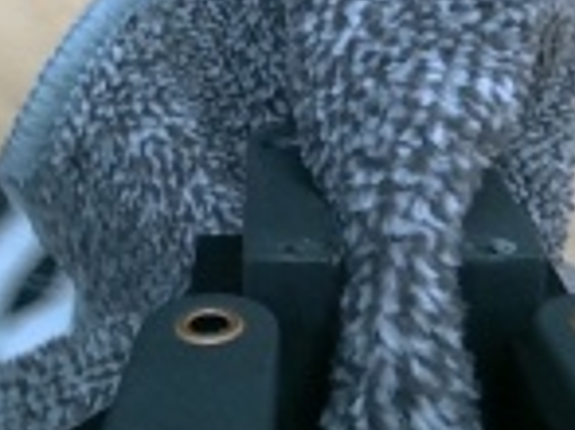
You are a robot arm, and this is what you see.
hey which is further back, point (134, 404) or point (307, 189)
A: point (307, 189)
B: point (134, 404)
A: point (307, 189)
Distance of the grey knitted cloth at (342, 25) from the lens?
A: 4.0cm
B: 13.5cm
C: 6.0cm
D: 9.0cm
D: 9.0cm
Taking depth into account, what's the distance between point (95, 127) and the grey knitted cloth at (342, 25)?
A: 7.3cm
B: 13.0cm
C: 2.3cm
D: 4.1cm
D: 4.1cm
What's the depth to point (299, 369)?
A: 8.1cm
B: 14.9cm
A: 8.1cm
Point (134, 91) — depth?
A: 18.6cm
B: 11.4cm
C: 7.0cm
B: 11.4cm
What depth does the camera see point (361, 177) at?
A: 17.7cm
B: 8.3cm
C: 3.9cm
B: 8.3cm
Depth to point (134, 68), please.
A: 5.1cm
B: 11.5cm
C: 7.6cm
B: 11.5cm
